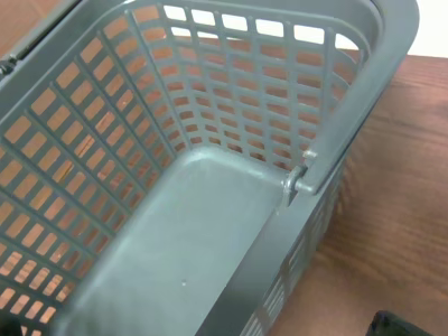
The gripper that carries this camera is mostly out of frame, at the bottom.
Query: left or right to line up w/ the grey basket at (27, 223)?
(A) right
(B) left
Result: (B) left
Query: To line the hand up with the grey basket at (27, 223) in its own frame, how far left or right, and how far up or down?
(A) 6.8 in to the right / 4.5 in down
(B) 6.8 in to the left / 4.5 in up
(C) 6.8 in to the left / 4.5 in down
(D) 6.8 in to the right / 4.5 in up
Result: (C) 6.8 in to the left / 4.5 in down
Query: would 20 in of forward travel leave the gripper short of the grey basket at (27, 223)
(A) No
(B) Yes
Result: (A) No
